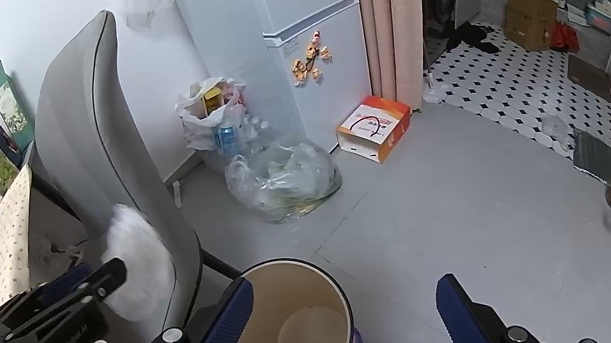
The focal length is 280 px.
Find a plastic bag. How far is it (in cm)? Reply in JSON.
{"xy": [285, 180], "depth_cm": 89.0}
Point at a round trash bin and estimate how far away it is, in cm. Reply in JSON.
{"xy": [301, 340], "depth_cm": 58.6}
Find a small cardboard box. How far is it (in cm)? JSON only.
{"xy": [372, 130], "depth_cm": 107.9}
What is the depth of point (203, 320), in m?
0.08
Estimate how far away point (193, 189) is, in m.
1.21
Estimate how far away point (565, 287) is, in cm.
69.7
